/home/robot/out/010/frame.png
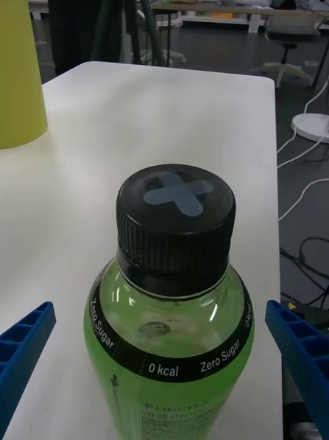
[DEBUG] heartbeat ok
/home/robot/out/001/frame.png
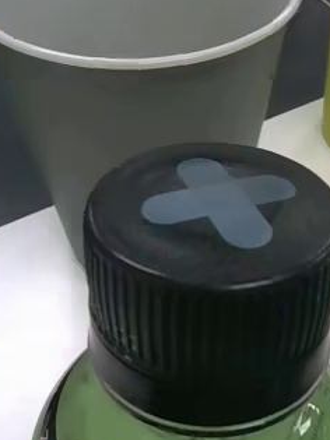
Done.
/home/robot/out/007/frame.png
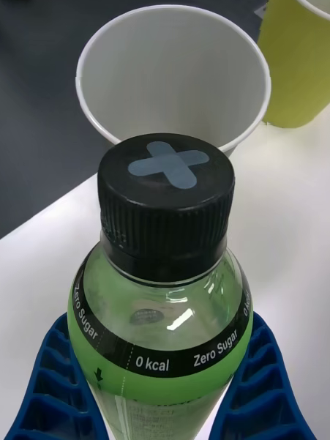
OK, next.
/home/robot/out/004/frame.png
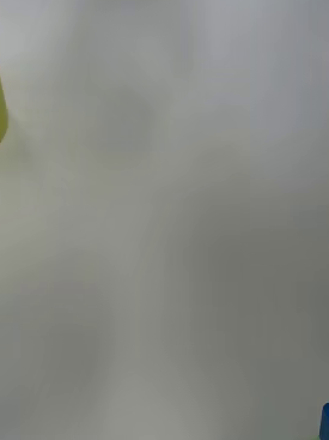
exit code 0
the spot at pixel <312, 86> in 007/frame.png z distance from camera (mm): 445
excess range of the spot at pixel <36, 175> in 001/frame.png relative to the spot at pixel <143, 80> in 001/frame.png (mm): 1443
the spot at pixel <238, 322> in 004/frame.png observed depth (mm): 462
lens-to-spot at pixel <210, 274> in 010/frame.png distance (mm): 73
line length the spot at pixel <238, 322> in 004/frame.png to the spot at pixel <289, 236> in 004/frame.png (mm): 121
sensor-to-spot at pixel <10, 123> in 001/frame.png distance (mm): 1914
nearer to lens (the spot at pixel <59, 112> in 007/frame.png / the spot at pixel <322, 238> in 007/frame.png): spot at pixel <322, 238> in 007/frame.png
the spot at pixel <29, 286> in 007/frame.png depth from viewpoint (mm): 450
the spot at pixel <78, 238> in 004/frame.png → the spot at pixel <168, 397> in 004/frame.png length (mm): 199
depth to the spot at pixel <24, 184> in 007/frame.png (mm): 1337
